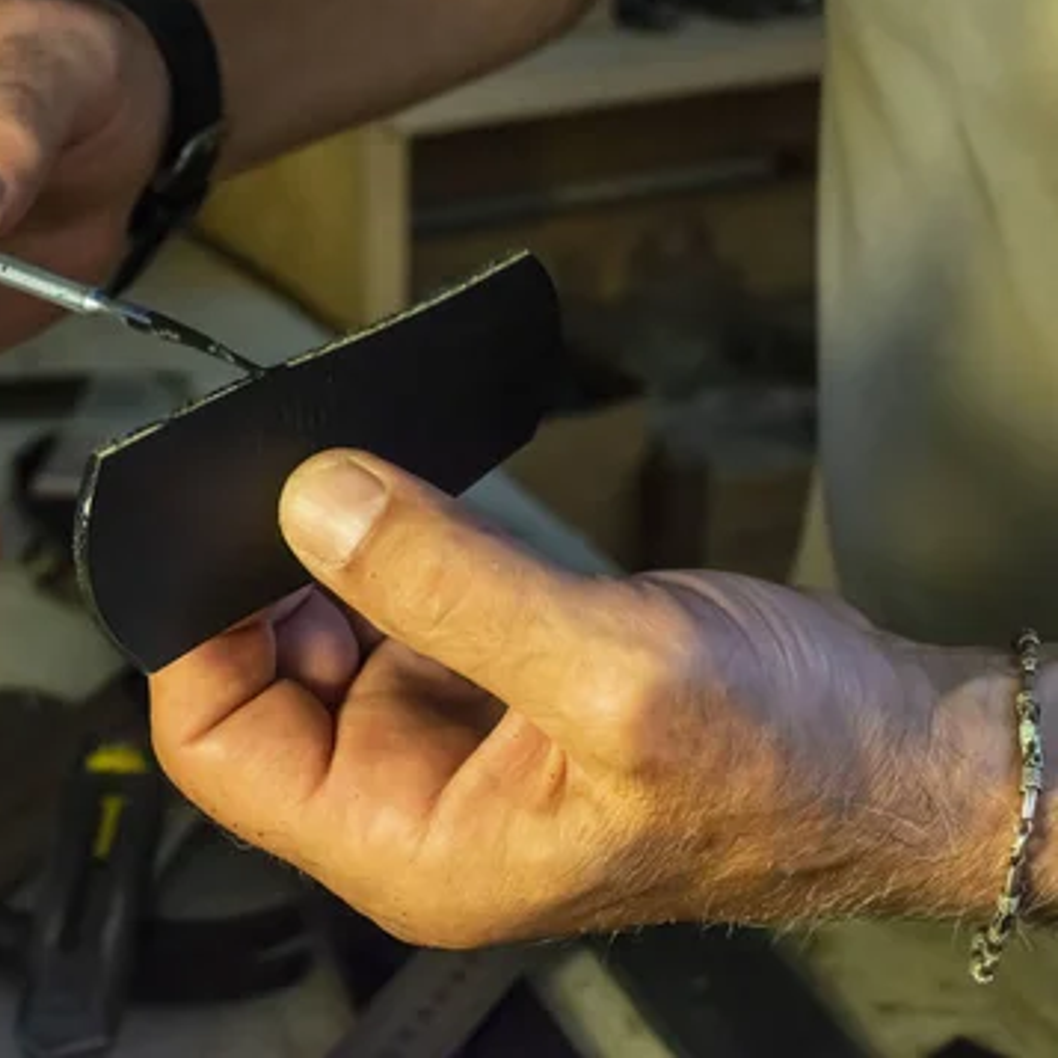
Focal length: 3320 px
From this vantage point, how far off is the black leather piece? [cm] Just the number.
56
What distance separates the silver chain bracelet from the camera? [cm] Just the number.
57
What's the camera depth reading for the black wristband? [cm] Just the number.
75
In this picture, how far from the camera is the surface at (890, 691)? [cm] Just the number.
56
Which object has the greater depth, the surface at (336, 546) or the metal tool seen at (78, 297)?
metal tool seen at (78, 297)
